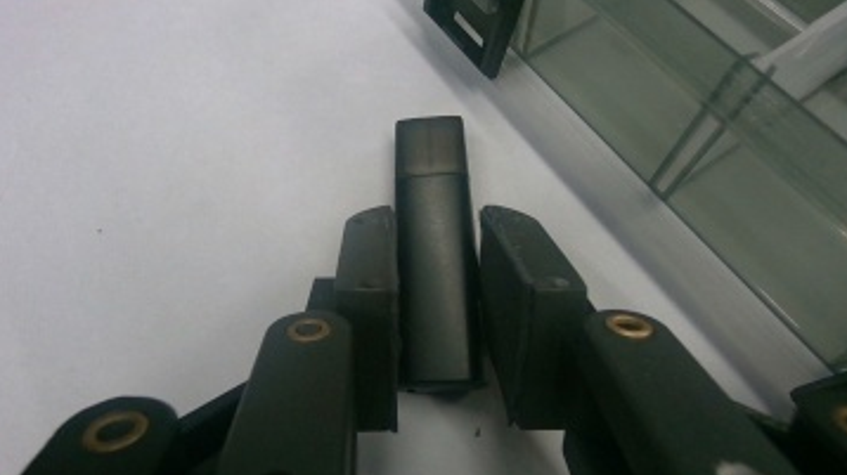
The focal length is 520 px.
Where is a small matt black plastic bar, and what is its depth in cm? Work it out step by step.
Position in the image: (436, 251)
Opposite edges: (430, 117), (442, 390)
Apparent size = √((442 − 430)² + (390 − 117)²) = 273 px
True size ≈ 5.4 cm
Distance = focal length × true size ÷ apparent size = 520 × 5.4 ÷ 273 = 10.3 cm
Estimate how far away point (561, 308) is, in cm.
7.3
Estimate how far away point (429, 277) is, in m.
0.093
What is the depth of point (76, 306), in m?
0.114
